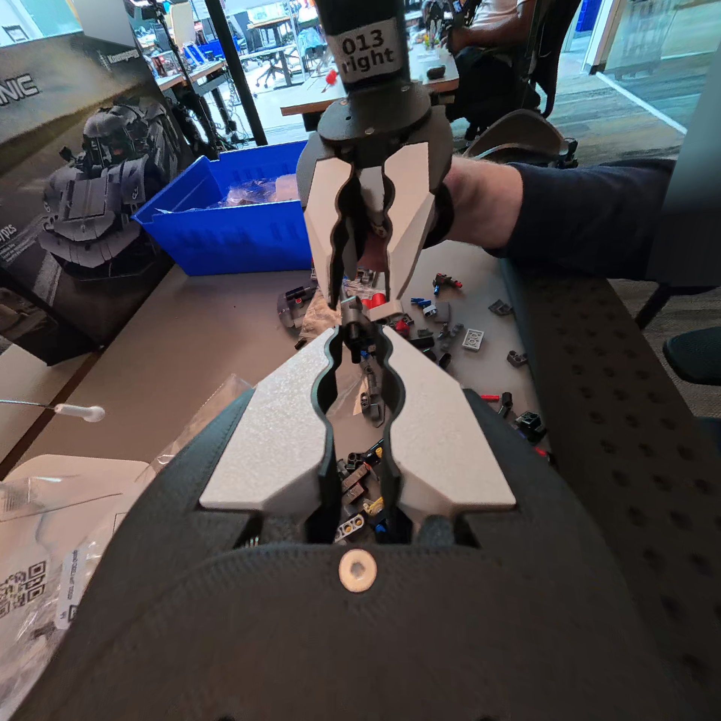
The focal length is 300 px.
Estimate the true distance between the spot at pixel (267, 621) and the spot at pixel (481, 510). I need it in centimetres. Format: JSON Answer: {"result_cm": 4.3}
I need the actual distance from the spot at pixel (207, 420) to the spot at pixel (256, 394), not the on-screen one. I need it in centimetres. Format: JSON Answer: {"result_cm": 19.4}
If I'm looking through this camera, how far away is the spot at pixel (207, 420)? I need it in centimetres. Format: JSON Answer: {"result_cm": 25.5}
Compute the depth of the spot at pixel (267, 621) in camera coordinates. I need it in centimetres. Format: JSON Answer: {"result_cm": 4.4}
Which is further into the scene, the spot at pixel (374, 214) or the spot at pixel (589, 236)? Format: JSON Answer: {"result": "spot at pixel (589, 236)"}
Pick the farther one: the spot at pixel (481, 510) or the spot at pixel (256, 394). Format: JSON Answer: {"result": "spot at pixel (256, 394)"}
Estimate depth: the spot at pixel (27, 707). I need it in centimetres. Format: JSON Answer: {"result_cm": 4.0}
